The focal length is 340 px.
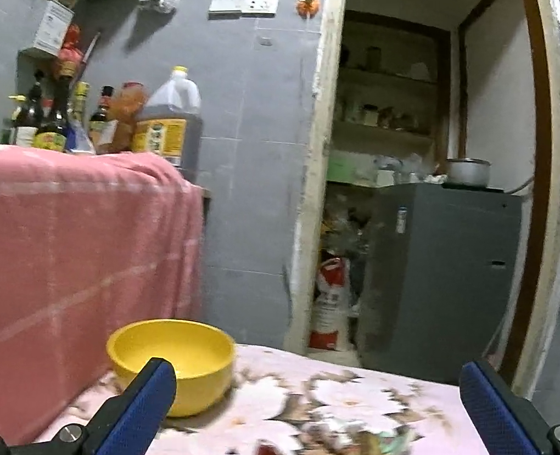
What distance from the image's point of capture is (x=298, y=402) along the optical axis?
313 mm

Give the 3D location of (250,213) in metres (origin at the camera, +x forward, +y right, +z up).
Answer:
(0.748, -0.065, 0.031)

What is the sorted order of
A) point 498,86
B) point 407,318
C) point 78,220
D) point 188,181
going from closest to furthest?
point 78,220 < point 188,181 < point 407,318 < point 498,86

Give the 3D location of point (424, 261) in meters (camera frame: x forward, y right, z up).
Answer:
(1.075, 0.493, -0.110)

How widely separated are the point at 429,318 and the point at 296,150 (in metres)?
0.78

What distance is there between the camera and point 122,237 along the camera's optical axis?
0.37 metres

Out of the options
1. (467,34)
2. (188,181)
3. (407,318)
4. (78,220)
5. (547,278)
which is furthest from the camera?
(467,34)

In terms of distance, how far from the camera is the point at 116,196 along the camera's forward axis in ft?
1.13

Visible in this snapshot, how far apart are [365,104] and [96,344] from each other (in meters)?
2.00

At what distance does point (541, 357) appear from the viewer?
0.70 metres

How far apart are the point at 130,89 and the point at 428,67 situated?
1.92 m

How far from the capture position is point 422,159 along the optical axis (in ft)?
6.49

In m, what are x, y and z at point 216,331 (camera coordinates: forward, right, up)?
(0.374, -0.076, -0.118)

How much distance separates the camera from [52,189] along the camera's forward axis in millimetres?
238

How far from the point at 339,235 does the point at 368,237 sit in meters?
0.17

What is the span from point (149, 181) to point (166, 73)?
1.525 ft

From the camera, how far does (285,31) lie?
720 mm

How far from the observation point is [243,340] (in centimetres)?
76.2

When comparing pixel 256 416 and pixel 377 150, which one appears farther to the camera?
pixel 377 150

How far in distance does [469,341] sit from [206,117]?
3.843ft

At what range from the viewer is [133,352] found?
1.117ft

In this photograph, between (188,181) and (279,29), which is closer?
(188,181)
